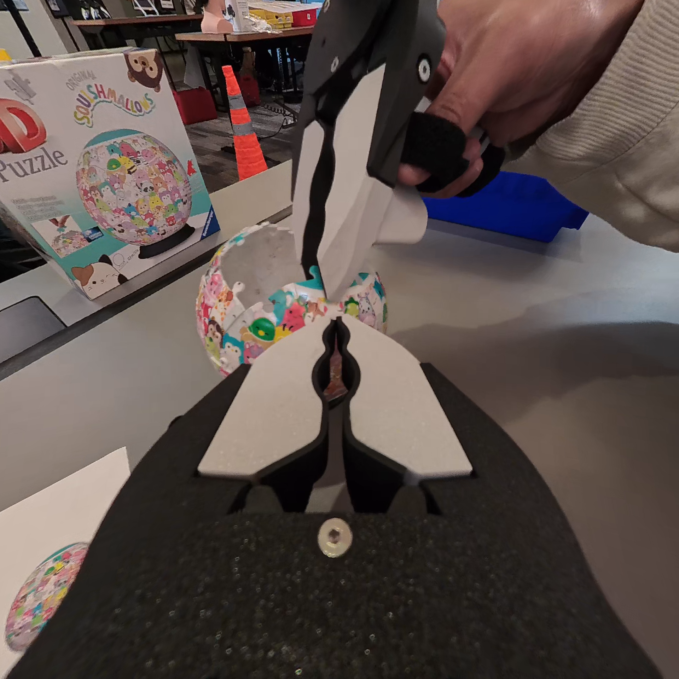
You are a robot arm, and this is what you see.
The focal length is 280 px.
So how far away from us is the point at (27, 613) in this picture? 15.5 centimeters
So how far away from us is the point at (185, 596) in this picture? 4.2 centimeters
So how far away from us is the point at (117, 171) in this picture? 29.9 centimeters
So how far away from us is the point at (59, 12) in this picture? 300.0 centimeters
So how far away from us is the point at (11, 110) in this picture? 22.8 centimeters
